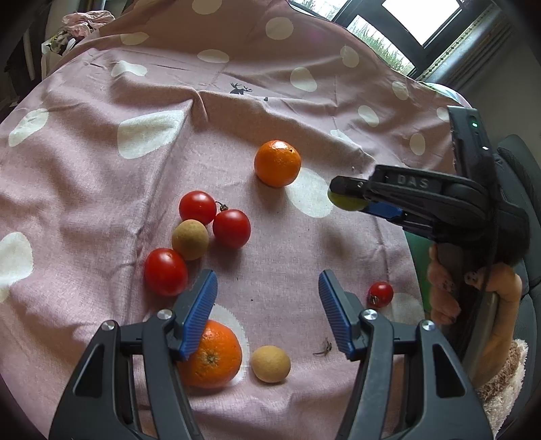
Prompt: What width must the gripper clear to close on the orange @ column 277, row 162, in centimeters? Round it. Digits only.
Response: 4

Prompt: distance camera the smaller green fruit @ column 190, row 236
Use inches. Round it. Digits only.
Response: 5

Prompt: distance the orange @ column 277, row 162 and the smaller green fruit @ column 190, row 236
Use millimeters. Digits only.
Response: 103

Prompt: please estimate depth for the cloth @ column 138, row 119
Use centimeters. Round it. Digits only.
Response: 15

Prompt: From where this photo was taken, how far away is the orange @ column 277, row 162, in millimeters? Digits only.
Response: 184

